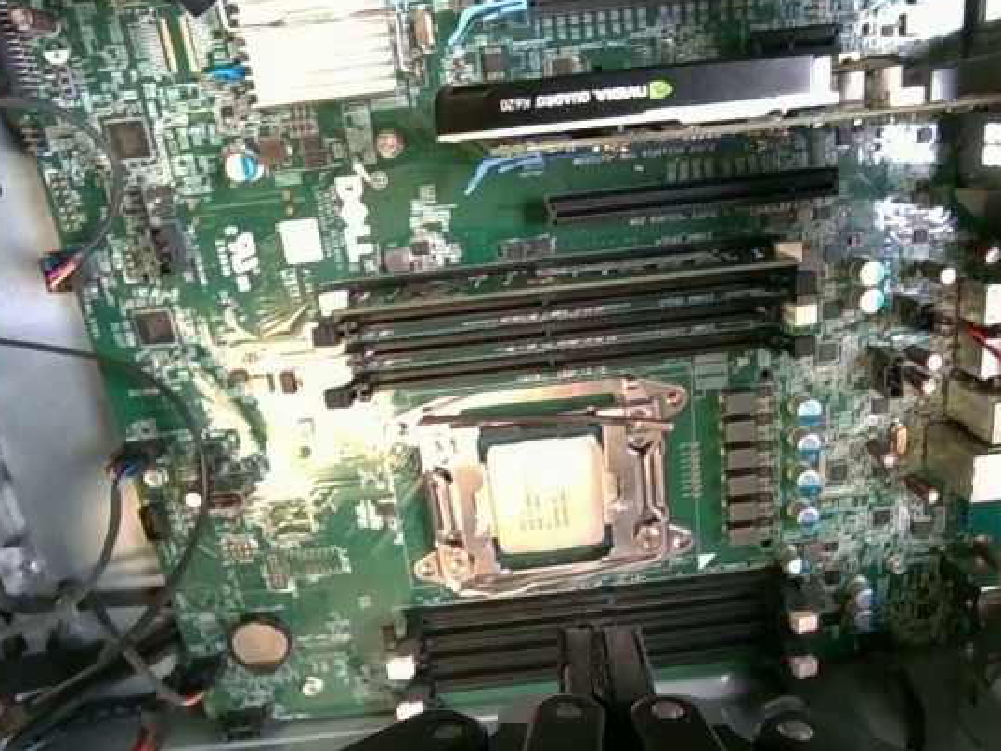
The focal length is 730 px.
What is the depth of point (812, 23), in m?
0.220
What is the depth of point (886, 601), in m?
0.286
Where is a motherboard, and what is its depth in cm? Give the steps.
Position in the image: (511, 393)
Edges: (86, 324), (951, 264)
Size in pixels = sqrt((951 - 86)**2 + (324 - 264)**2) = 867 px
True size ~ 28.5 cm
Depth = focal length * true size / size in pixels = 730 * 28.5 / 867 = 24.0 cm
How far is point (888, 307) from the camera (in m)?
0.249
